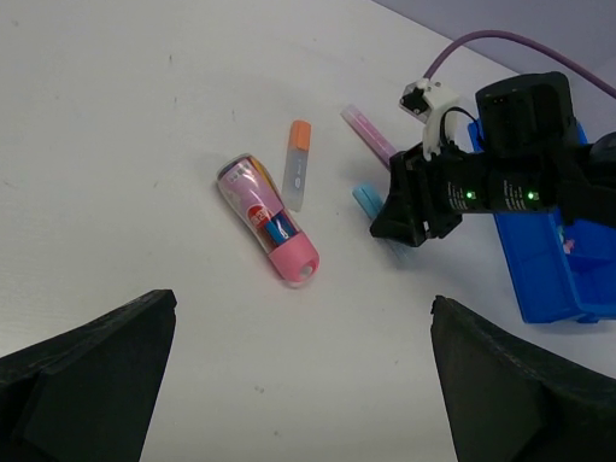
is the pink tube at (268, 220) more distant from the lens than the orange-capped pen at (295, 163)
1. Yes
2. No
2.
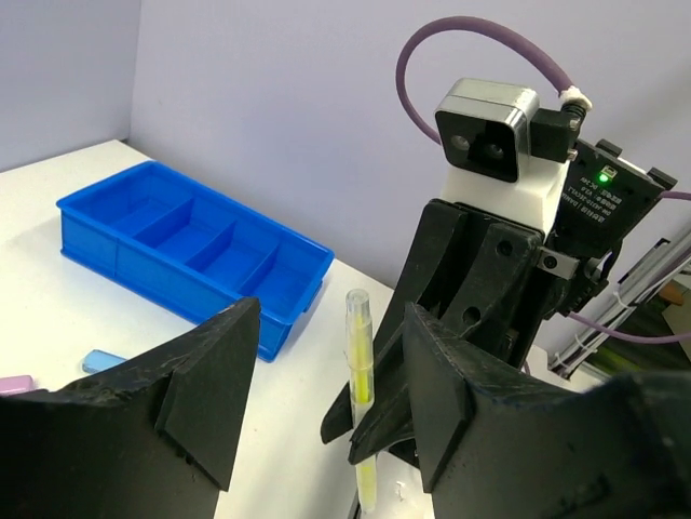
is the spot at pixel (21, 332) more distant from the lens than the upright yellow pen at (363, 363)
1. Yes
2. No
1.
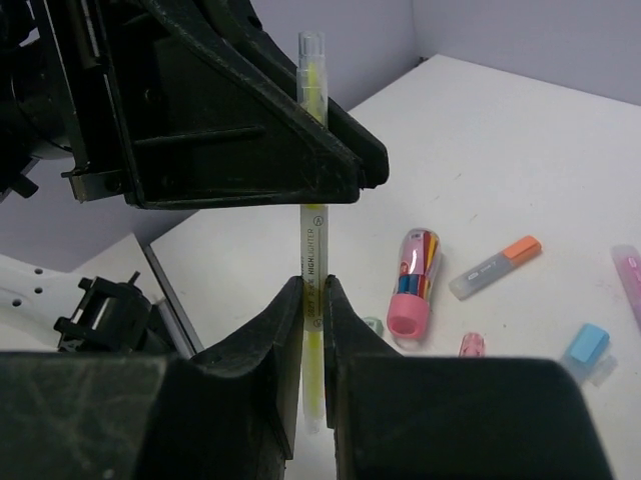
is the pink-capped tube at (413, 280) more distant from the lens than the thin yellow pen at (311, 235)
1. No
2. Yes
2.
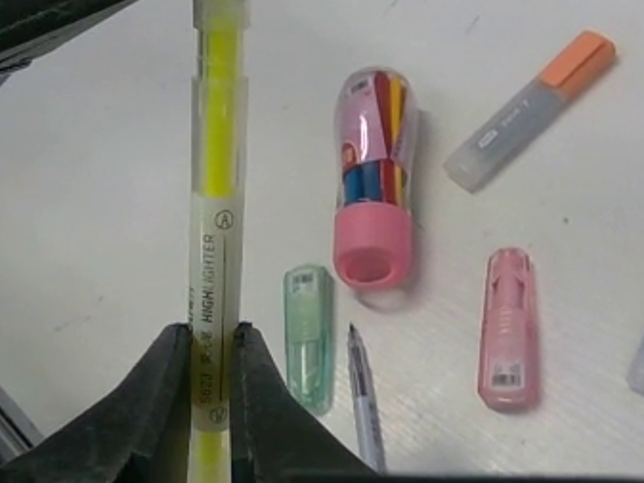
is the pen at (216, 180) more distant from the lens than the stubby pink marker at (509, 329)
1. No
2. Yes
1.
